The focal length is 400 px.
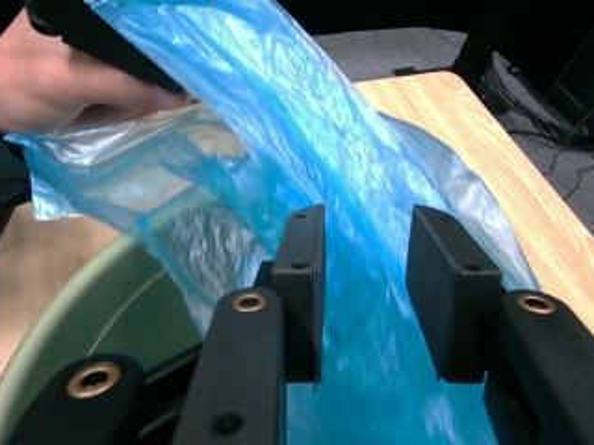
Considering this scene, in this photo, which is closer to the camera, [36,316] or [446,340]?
[446,340]

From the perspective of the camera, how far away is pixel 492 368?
2.75 inches

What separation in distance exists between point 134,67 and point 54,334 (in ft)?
0.35

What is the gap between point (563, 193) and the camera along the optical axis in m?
1.30

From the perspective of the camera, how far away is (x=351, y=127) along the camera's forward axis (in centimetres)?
15.3

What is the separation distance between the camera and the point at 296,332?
0.250ft

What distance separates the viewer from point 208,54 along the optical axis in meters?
0.15

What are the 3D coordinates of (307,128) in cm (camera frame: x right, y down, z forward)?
(0.4, -3.5, 15.0)

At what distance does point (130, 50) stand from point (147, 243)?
0.08 metres

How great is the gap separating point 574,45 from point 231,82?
5.129ft

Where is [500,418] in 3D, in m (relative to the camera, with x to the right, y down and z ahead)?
(0.034, 0.033, 0.065)

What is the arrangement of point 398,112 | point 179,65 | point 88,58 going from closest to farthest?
point 179,65 < point 88,58 < point 398,112

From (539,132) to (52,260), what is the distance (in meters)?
1.60

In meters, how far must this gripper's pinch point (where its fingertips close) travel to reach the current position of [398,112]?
0.47

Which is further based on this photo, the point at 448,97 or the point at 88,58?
the point at 448,97

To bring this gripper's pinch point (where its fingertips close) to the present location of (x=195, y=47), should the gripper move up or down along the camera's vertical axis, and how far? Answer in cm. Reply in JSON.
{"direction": "up", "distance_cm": 7.2}

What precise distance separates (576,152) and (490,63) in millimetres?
464

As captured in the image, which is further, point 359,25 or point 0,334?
point 359,25

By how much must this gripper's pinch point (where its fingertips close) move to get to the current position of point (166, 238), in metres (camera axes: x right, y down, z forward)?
(-0.074, 0.000, 0.069)

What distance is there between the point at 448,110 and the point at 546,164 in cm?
107.5

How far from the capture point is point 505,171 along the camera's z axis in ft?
1.61

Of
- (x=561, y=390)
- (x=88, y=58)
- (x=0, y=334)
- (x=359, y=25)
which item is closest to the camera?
(x=561, y=390)

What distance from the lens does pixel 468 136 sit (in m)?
0.52

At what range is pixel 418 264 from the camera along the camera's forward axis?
94 millimetres

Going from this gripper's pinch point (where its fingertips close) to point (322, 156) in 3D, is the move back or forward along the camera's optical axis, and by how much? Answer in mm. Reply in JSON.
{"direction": "forward", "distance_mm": 36}

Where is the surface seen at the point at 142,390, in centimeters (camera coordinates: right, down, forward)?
(-2.2, 2.4, 5.9)

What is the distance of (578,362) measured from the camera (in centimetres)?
5.3
